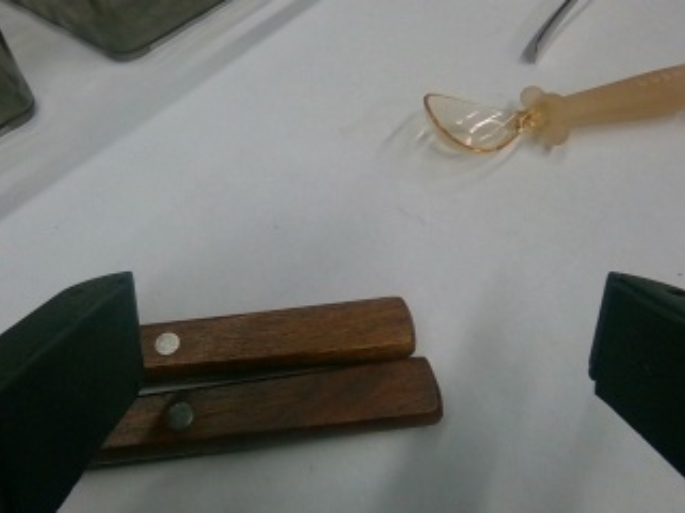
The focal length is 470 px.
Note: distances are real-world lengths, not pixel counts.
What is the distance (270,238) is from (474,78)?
120 mm

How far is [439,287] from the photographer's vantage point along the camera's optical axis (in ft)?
0.463

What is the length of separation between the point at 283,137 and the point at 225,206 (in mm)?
38

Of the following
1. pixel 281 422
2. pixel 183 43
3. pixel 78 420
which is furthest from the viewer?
pixel 183 43

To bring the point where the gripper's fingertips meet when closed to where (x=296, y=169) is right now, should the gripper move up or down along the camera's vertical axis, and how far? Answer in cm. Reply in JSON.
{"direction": "up", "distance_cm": 3.8}

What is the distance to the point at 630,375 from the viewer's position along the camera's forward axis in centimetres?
7.7

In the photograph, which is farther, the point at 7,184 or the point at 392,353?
the point at 7,184

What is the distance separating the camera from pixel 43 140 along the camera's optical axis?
15.9 cm

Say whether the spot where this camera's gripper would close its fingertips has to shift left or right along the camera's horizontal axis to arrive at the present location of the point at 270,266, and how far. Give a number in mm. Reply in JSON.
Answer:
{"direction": "left", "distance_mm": 27}

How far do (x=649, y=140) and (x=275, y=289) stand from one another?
0.532ft

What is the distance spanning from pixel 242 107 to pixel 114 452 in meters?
0.127

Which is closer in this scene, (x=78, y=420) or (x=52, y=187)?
(x=78, y=420)

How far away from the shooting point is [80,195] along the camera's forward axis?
0.147 m

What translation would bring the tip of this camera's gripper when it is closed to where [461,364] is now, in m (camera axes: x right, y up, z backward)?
(0.027, -0.022, -0.014)

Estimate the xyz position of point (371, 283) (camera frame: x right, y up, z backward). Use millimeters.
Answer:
(8, -8, -139)

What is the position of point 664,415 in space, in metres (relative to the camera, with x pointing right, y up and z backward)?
(0.048, -0.024, -0.070)

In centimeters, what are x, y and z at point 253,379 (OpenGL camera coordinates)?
(-2.2, -3.0, -11.3)

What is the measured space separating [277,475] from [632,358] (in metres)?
0.078

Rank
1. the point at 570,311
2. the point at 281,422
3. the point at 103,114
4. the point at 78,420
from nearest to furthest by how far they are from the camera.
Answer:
1. the point at 78,420
2. the point at 281,422
3. the point at 570,311
4. the point at 103,114

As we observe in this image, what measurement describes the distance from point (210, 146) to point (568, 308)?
0.129 metres

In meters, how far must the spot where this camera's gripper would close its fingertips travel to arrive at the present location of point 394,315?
0.013

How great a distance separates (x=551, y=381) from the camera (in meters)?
0.128

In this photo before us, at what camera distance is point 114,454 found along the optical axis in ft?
0.328

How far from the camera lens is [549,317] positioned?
0.139 metres

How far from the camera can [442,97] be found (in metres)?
0.192

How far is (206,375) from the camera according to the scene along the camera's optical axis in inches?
4.42

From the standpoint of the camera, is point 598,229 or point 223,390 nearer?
point 223,390
